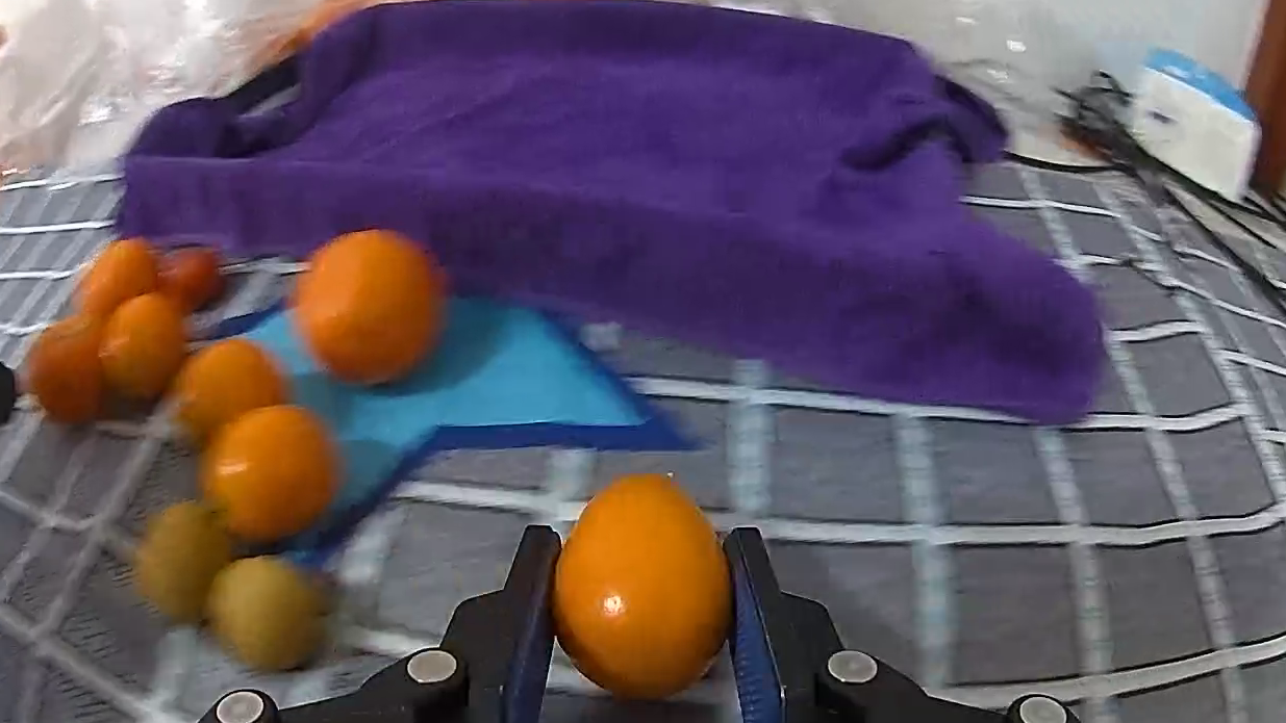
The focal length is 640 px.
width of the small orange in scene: 28 mm.
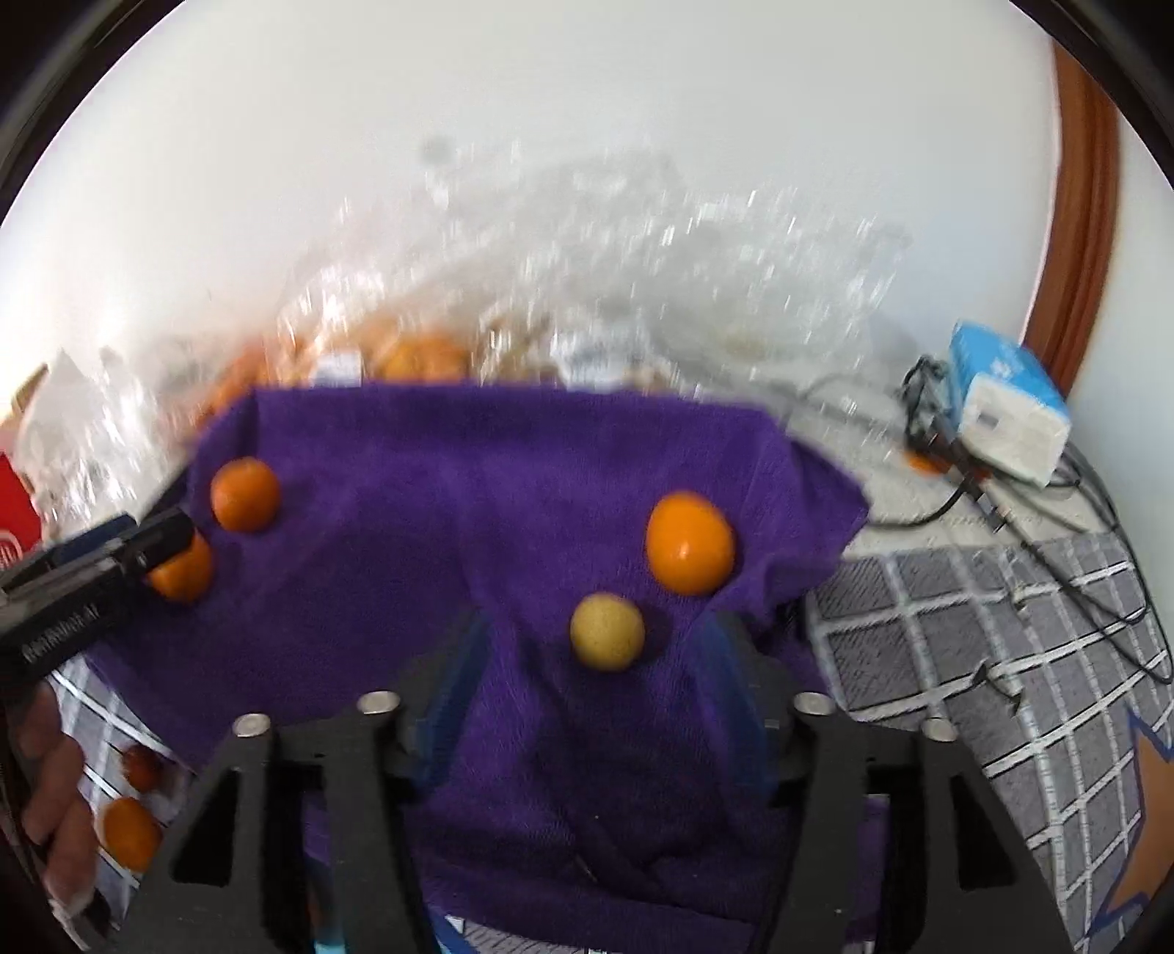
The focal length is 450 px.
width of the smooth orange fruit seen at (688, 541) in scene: 33 mm.
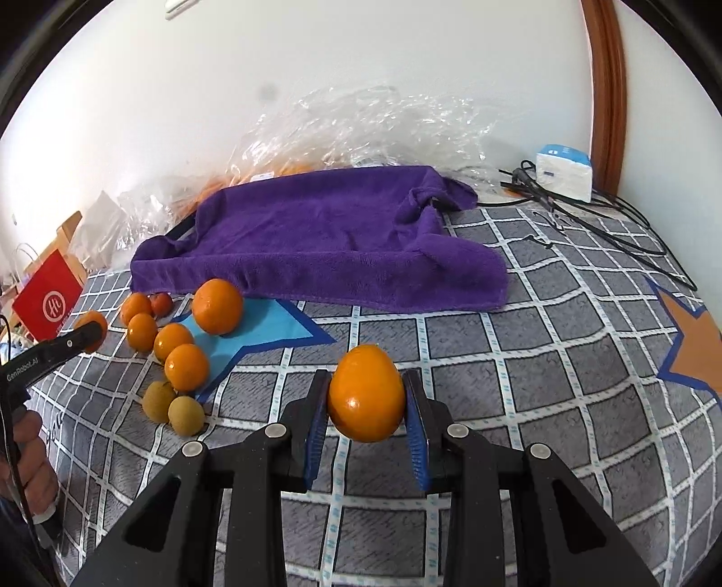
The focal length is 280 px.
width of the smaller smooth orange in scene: 29 mm.
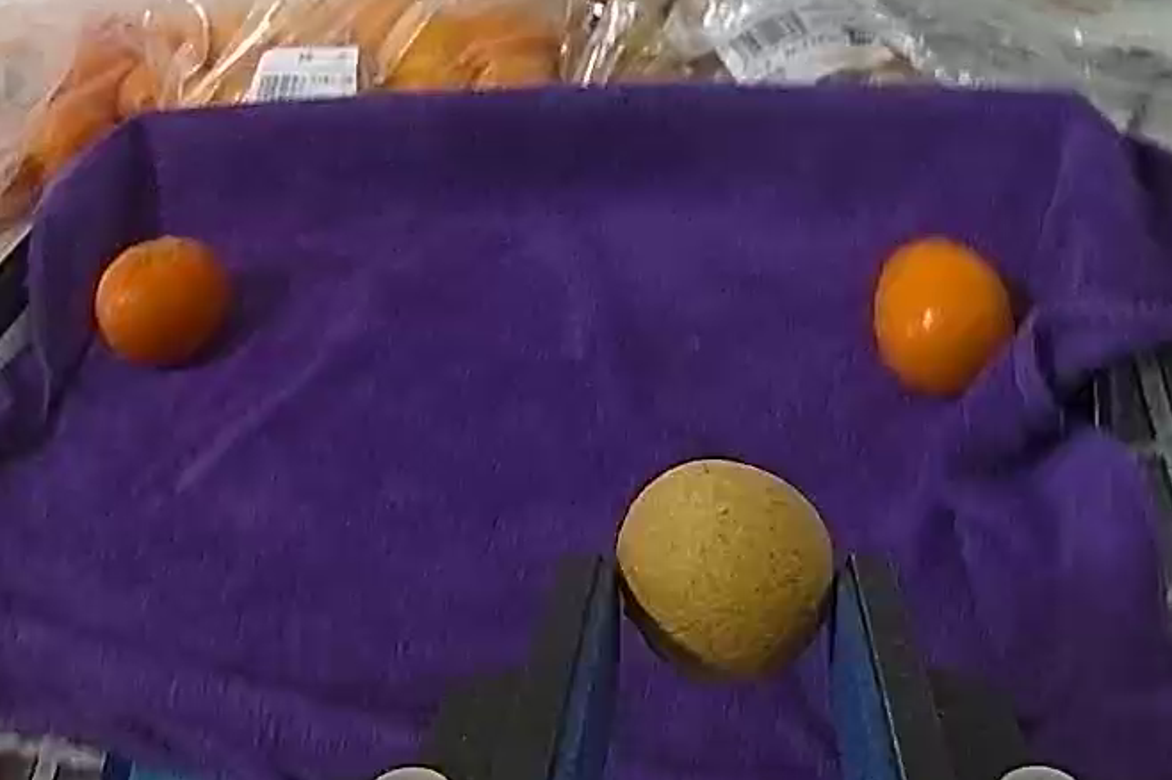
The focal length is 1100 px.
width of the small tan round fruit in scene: 24 mm.
